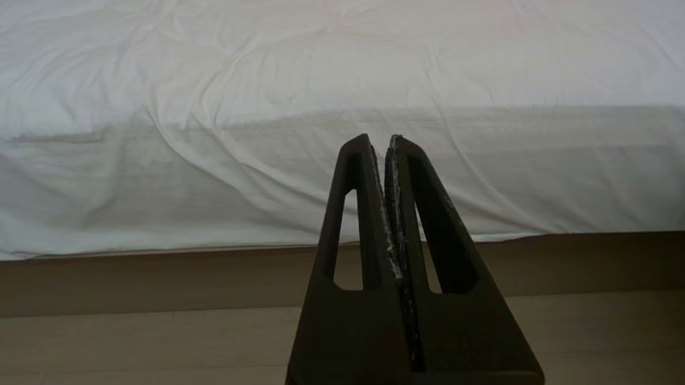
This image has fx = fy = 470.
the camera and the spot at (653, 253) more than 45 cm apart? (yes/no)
yes
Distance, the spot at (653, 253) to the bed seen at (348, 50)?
79.5 cm
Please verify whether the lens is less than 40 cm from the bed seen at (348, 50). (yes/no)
no
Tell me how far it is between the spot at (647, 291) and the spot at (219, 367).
91.2 cm
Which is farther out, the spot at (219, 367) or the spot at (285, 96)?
the spot at (219, 367)
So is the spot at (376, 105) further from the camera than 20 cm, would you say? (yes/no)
yes
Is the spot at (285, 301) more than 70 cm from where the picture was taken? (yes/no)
yes
